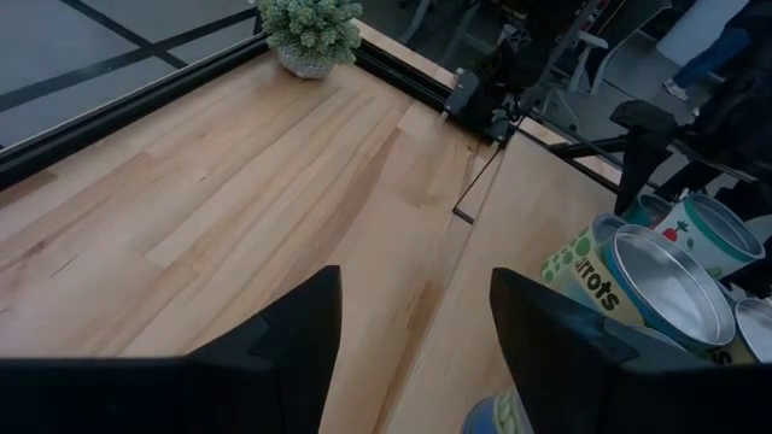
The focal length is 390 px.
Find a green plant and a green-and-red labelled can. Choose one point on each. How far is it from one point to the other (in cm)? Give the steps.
Green plant: at (309, 25), depth ~ 54.9 cm
Green-and-red labelled can: at (604, 224), depth ~ 28.4 cm
Difference in the image plane ~ 38.8 cm
Depth difference = 54.9 - 28.4 = 26.5 cm
Straight-line distance = sqrt(difference in the image plane**2 + depth difference**2) = sqrt(38.8**2 + 26.5**2) = 47.0 cm
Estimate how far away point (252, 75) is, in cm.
59.6
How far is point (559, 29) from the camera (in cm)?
57.8
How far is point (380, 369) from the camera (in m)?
0.368
